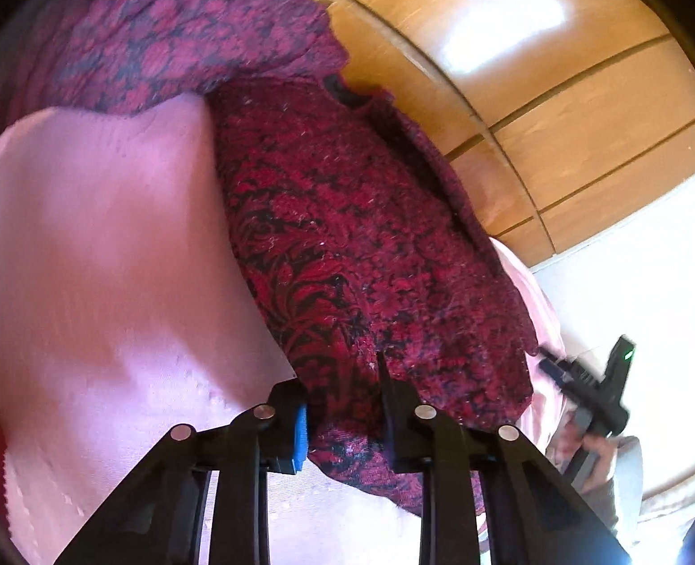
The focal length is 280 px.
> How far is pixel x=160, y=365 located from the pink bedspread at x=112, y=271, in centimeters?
about 4.8 cm
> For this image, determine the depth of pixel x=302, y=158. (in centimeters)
about 18.7 cm
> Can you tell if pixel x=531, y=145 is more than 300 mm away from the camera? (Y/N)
Y
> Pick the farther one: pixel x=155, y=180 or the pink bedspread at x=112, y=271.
pixel x=155, y=180
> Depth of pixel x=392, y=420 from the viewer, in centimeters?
about 7.3 cm
